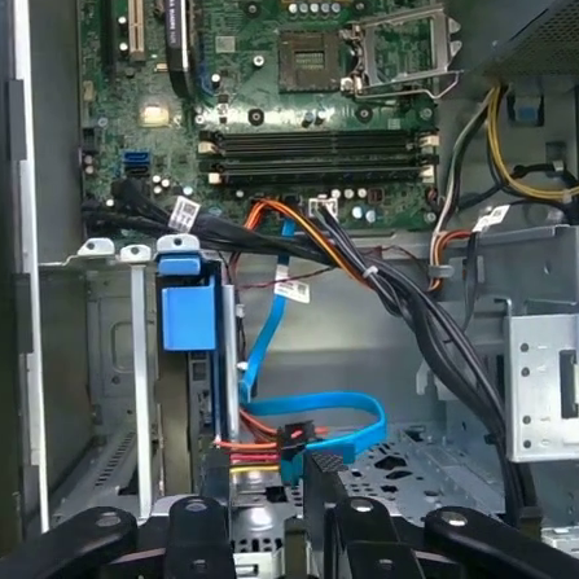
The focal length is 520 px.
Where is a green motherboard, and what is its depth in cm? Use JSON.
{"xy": [263, 122], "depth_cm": 35.4}
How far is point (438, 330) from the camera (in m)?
0.27
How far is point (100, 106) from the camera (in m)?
0.35
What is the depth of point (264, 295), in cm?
36.2
